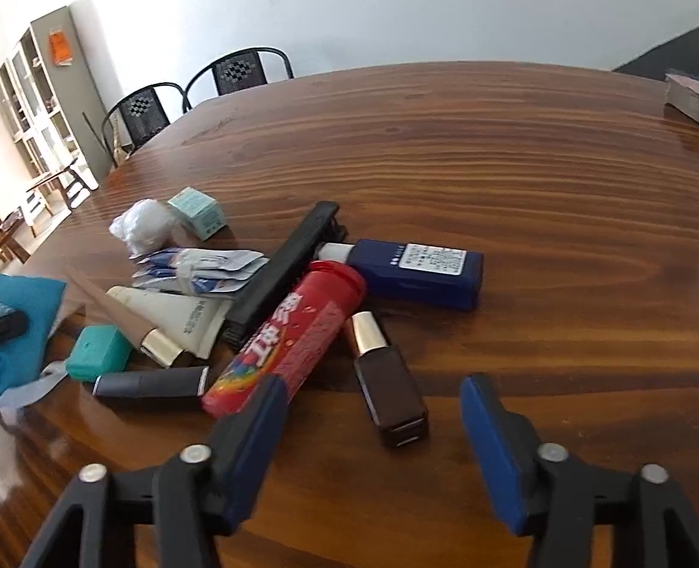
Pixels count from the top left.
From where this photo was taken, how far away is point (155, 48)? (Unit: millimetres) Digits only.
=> 1838
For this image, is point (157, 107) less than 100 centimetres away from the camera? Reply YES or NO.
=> NO.
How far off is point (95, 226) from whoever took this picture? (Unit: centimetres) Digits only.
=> 37
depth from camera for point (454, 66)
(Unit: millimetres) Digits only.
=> 508
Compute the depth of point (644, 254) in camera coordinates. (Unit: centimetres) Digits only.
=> 17
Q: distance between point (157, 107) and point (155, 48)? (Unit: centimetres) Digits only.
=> 52
